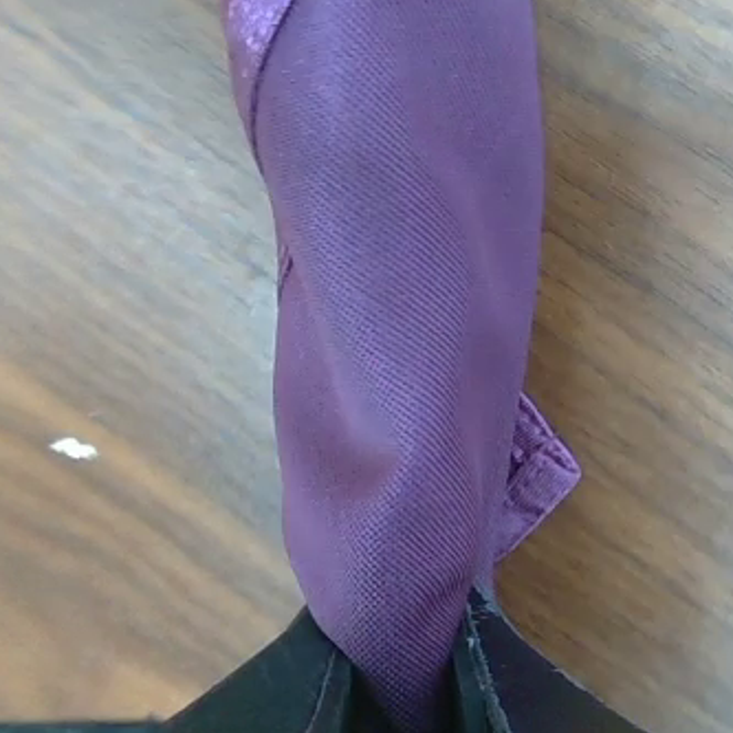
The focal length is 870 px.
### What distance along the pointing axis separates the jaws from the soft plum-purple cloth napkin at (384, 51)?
approximately 0.016 meters

